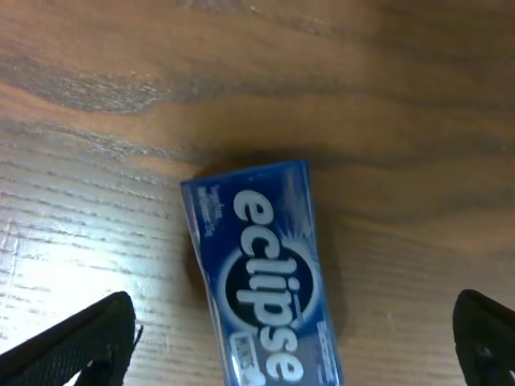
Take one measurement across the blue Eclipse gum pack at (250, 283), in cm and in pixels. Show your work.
Physical span ≈ 3.5 cm
Edges: (208, 290), (320, 272)
Span in pixels = √((320 - 208)² + (290 - 272)²) = 113 px
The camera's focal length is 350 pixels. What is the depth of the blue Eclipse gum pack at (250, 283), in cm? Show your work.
Depth = focal length × physical span / span in pixels = 350 × 3.5 / 113 = 10.8 cm
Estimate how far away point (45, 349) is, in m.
0.066
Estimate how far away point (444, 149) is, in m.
0.133
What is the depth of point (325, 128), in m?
0.125
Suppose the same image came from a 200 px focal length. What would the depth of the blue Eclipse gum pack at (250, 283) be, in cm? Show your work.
Depth = focal length × physical span / span in pixels = 200 × 3.5 / 113 = 6.2 cm
